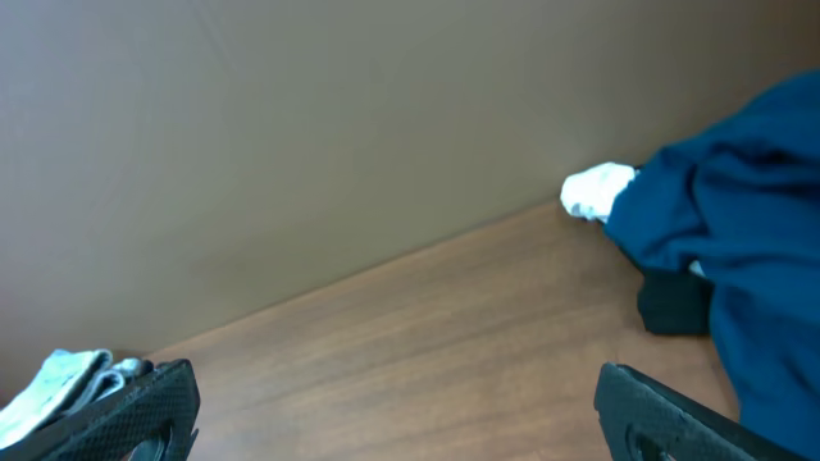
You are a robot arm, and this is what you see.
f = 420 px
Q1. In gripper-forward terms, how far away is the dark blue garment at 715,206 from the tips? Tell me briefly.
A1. I'd say 23.7 centimetres.

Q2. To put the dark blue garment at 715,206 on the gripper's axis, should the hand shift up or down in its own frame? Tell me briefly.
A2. Shift down.

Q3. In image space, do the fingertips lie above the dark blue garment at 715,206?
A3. No.

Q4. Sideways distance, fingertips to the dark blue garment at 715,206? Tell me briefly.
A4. I'd say 24.6 centimetres right.

